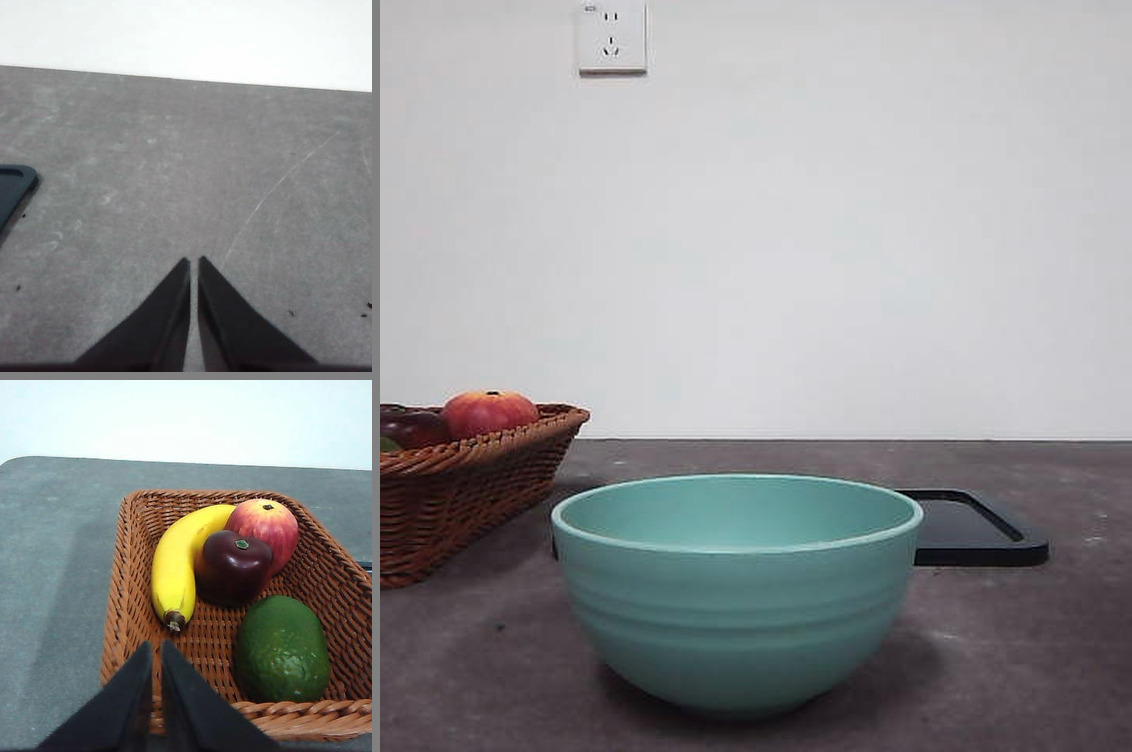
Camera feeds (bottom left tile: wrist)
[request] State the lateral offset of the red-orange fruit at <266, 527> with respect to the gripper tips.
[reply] Around 9.5 cm to the right.
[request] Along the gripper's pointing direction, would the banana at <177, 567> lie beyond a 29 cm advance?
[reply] nope
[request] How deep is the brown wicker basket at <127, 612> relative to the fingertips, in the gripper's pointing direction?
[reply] Still 9.7 cm.
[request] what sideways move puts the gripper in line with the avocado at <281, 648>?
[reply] 7.3 cm to the right or so.
